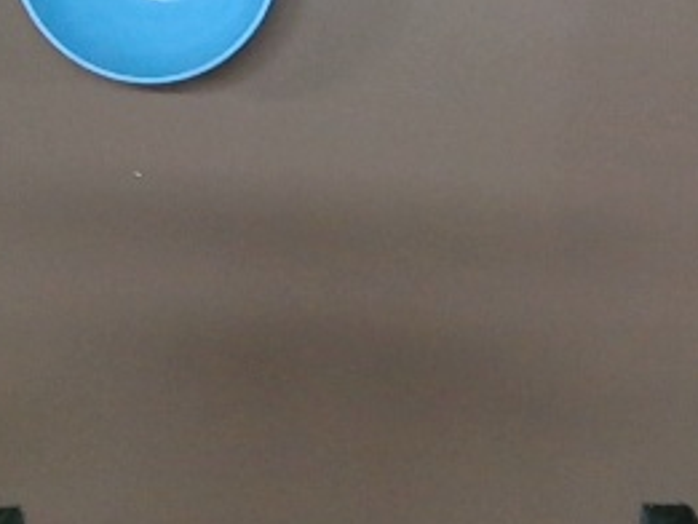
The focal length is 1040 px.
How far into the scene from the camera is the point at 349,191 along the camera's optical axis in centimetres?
58.5

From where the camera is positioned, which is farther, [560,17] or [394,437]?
[394,437]

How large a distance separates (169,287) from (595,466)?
0.885 ft

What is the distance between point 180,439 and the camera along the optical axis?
62.5 cm

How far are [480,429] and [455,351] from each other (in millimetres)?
50

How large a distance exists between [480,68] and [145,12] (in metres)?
0.184

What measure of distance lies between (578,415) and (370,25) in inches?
10.13

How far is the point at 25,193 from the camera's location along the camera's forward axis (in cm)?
58.9

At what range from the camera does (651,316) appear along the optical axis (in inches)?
23.59

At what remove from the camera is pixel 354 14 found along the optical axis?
22.02 inches

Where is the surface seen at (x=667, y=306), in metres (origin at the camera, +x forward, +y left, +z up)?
(0.597, -0.184, -0.025)

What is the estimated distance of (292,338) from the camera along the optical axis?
1.992 ft

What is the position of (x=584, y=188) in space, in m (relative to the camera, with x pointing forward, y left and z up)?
(0.581, -0.134, 0.042)

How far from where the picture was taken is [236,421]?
621 millimetres

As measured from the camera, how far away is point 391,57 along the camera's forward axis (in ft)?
1.853

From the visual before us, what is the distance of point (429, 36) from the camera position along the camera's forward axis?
56.1cm

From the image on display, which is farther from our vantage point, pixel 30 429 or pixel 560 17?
pixel 30 429

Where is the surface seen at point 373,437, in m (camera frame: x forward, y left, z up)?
(0.621, -0.015, -0.100)

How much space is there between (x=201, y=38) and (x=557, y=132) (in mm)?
202

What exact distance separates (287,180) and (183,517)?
0.694 ft
